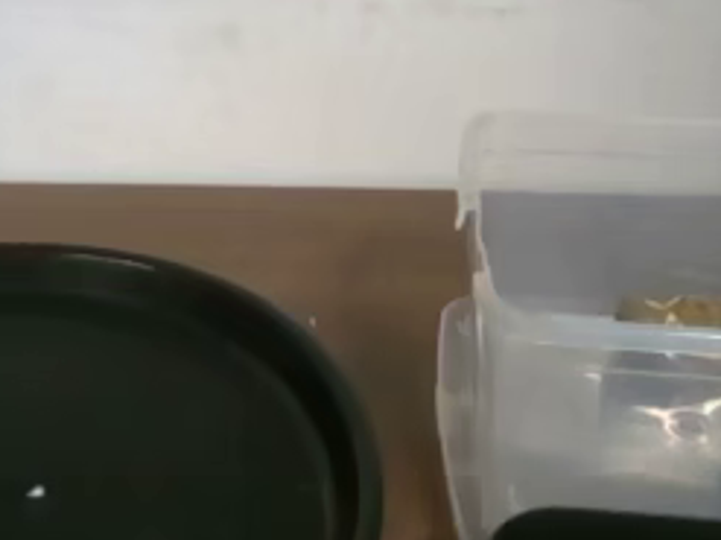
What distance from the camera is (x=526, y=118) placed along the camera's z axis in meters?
0.43

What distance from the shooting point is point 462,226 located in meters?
0.35

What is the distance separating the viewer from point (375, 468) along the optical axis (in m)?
0.34

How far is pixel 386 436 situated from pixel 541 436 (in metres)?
0.11

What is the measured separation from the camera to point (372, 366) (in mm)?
444

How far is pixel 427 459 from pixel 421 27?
0.30 meters

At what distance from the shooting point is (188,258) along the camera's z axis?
1.750ft

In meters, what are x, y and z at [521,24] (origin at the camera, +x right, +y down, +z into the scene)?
(0.094, -0.146, 0.582)

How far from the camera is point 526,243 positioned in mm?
461

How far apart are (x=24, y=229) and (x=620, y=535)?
1.326 feet

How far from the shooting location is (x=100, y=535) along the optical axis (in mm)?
333

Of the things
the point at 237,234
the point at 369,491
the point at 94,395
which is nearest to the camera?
the point at 369,491

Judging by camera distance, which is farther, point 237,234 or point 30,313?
point 237,234

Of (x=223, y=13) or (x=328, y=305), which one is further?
(x=223, y=13)

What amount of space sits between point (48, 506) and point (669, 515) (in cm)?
21.7

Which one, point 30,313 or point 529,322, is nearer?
point 529,322

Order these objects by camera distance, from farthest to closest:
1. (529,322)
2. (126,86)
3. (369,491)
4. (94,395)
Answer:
(126,86) > (94,395) > (369,491) > (529,322)

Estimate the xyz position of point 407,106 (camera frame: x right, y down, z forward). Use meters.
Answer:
(0.028, -0.103, 0.607)

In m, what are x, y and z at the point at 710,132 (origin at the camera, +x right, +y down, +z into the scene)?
(0.153, -0.060, 0.438)

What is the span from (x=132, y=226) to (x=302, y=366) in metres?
0.21

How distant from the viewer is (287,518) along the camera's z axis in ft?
1.13

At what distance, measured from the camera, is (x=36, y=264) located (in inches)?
18.99

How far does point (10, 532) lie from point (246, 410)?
4.38 inches
